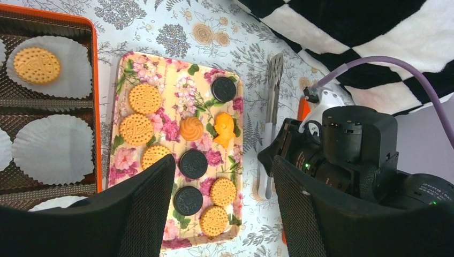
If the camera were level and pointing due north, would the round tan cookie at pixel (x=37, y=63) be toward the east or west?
West.
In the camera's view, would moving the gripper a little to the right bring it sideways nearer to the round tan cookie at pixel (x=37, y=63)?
No.
